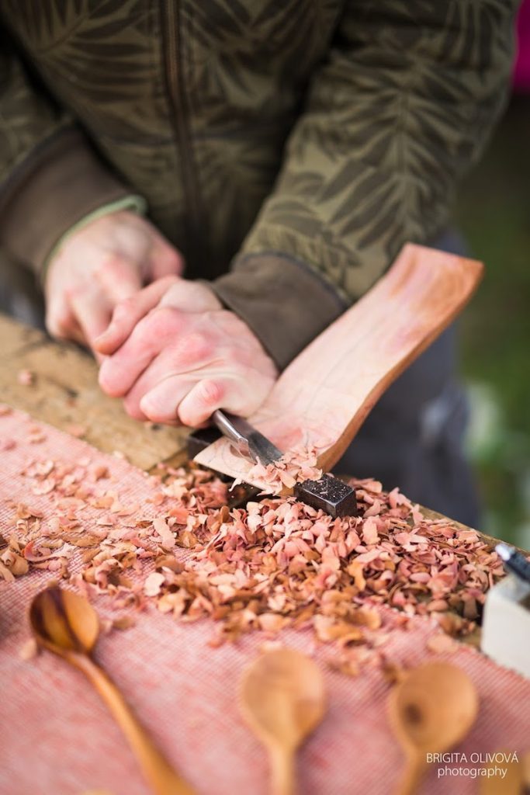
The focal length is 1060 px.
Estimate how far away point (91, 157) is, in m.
0.900
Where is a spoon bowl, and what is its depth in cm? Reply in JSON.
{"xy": [64, 622], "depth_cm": 58.9}
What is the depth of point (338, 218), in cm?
82.0
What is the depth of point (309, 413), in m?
0.716
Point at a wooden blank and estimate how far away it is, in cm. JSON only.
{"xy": [357, 358], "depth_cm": 75.0}
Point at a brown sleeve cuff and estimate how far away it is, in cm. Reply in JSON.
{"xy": [279, 302], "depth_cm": 78.2}
